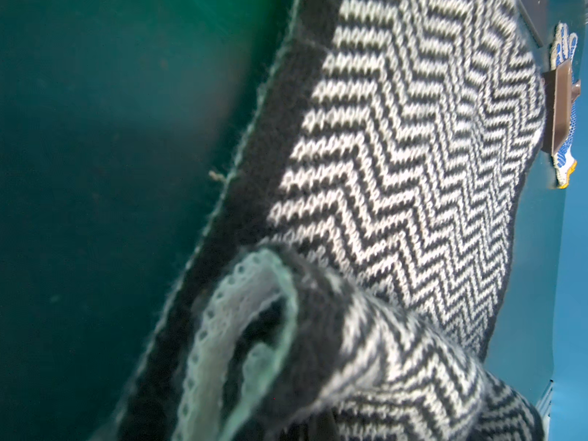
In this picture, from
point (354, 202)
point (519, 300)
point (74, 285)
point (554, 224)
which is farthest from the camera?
point (554, 224)

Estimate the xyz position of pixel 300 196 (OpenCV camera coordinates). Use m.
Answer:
(0.003, -0.008, 0.094)

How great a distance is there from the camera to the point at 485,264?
189 mm

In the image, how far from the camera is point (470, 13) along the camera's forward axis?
5.95 inches

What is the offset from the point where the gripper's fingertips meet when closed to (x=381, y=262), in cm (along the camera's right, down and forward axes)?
(3.8, -3.5, 2.7)

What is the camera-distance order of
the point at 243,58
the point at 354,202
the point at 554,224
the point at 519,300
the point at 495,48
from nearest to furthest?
1. the point at 243,58
2. the point at 354,202
3. the point at 495,48
4. the point at 519,300
5. the point at 554,224

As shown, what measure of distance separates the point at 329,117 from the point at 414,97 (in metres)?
0.06

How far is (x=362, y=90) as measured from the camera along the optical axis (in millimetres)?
107

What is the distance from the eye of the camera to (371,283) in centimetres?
11.7

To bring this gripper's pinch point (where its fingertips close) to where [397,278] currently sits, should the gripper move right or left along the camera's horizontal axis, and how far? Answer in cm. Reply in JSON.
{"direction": "right", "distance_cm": 5.0}

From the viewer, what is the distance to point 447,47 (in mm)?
140

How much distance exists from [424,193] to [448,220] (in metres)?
0.03

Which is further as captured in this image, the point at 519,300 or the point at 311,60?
the point at 519,300

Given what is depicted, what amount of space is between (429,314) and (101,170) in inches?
6.62

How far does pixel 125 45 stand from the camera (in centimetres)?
6.8

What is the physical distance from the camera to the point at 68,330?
6.4cm

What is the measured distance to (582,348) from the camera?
0.44 meters

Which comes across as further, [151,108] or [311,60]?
[311,60]

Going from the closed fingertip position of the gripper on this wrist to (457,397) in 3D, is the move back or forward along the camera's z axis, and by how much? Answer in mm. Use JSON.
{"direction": "back", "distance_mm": 27}

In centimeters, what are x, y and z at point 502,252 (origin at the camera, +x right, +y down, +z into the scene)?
(18.7, 2.7, 20.9)

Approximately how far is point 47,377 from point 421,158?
0.17m

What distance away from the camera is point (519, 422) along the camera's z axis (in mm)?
119

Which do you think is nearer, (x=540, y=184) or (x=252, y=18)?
(x=252, y=18)

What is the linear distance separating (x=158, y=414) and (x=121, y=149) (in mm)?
69

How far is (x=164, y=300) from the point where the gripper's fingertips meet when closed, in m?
0.06

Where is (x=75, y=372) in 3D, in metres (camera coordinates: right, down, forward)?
(-0.056, 0.037, 0.065)
